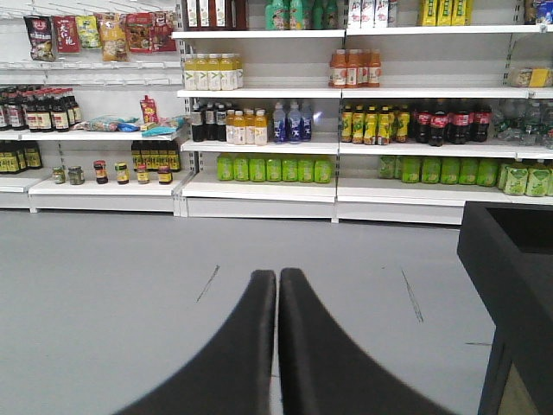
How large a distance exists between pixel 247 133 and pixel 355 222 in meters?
0.768

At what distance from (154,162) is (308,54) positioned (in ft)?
3.725

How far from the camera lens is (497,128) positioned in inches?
92.98

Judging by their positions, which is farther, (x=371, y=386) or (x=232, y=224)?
(x=232, y=224)

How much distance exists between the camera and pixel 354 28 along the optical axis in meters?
2.123

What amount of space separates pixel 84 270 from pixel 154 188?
669 mm

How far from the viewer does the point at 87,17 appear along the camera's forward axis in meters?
2.466

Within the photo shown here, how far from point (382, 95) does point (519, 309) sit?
179.8cm

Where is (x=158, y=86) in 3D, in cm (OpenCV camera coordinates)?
(-70.5, -66.2, 262.4)

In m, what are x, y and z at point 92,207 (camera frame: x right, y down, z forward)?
(-1.053, 0.074, 2.505)

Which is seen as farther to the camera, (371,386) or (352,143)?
(352,143)

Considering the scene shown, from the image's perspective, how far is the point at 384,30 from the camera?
2067 mm

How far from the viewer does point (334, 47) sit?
7.846ft

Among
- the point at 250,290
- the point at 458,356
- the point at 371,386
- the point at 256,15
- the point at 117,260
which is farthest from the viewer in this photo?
the point at 256,15

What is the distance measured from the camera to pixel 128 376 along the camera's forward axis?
1344 millimetres

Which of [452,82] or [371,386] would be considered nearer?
[371,386]

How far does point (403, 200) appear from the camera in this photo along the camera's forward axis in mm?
2255

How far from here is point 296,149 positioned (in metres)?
2.303

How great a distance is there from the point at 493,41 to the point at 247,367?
8.564ft

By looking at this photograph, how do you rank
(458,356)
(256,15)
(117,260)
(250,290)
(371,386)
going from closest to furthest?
(371,386) → (250,290) → (458,356) → (117,260) → (256,15)

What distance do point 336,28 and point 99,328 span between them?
183.7 cm

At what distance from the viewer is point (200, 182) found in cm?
254.5

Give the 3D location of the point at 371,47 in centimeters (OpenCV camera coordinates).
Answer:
(53.0, -80.4, 234.2)
